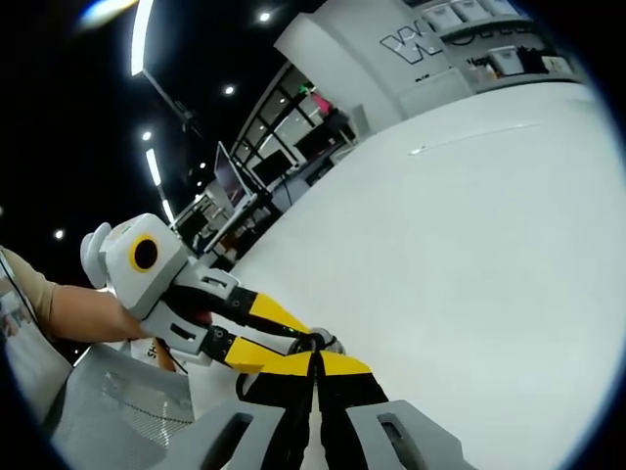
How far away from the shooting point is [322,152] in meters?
2.09

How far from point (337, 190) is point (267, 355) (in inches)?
17.31

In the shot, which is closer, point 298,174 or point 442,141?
point 442,141

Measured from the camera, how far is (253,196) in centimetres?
65.0

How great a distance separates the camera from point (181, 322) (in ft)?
0.41

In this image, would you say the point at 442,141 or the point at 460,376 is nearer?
the point at 460,376

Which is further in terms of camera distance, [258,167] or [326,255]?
[258,167]

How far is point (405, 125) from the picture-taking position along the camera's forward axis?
67.6 centimetres

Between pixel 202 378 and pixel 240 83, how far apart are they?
333.8cm

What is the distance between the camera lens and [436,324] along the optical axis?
107 mm

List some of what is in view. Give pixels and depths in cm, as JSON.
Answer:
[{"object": "wheel", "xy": [327, 342], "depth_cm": 13.1}]

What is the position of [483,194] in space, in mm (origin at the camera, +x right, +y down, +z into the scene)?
(171, -55, 153)

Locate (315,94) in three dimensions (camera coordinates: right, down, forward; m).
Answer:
(0.002, -1.688, 1.809)

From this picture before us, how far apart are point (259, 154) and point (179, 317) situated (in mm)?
4430

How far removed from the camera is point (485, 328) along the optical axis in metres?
0.08

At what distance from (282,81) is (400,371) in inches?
144.56

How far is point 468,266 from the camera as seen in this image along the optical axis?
0.391ft

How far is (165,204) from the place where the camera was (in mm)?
3230
